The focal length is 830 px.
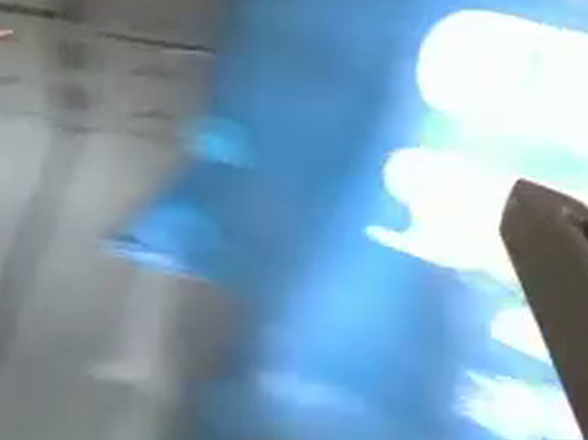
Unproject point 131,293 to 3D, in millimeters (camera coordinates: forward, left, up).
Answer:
(350, 70, -32)

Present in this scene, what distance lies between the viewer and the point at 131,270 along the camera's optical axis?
35.9cm

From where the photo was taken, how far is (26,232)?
364mm

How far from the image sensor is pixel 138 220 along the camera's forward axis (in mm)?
375

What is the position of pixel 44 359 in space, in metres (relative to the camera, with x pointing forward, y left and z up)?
(0.318, 0.099, -0.056)

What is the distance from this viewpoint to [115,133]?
0.42m

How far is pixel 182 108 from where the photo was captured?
0.41m

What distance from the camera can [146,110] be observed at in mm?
414

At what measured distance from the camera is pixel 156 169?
406 mm

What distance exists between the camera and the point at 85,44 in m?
0.40

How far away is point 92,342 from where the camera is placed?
0.33 meters

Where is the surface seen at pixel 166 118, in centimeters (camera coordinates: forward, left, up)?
(41.5, 6.5, 5.1)
